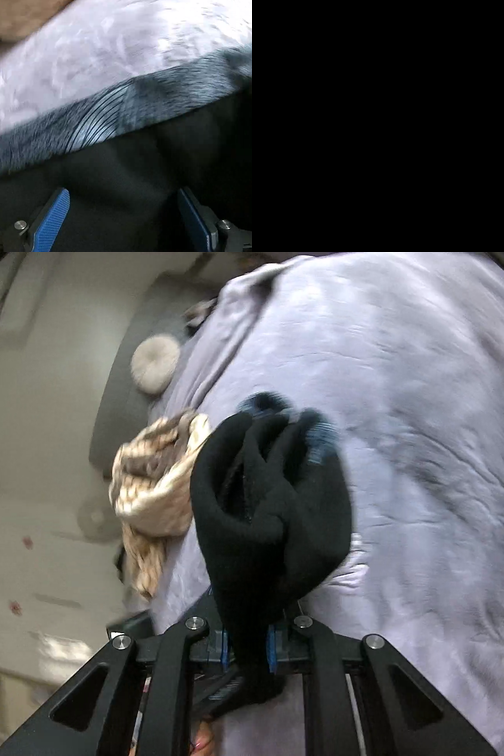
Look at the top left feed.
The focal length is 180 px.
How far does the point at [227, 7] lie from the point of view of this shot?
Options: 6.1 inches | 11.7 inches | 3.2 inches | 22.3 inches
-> 6.1 inches
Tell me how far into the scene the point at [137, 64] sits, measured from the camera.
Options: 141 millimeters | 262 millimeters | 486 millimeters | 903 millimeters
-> 141 millimeters
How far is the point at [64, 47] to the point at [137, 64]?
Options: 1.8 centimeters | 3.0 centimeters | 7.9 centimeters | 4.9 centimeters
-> 7.9 centimeters
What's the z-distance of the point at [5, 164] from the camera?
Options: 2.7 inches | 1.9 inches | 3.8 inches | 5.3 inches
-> 5.3 inches
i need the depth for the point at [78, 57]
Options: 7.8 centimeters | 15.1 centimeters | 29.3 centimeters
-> 15.1 centimeters
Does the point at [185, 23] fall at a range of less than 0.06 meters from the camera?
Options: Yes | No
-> No
